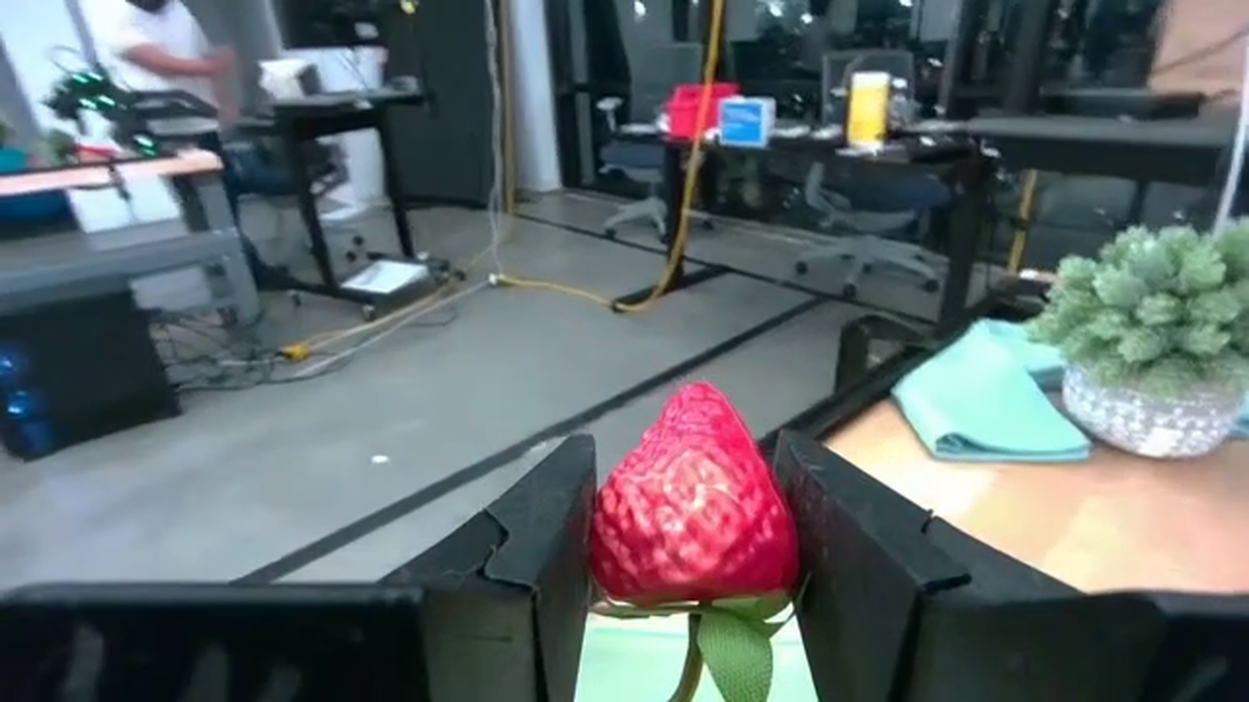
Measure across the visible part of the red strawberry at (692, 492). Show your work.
True span ≈ 2.5 cm
Edge pixels: (595, 501), (774, 485)
Apparent span = √((774 − 595)² + (501 − 485)²) = 180 px
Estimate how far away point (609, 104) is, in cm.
380.5
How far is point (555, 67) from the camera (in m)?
4.64
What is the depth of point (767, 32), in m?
3.59
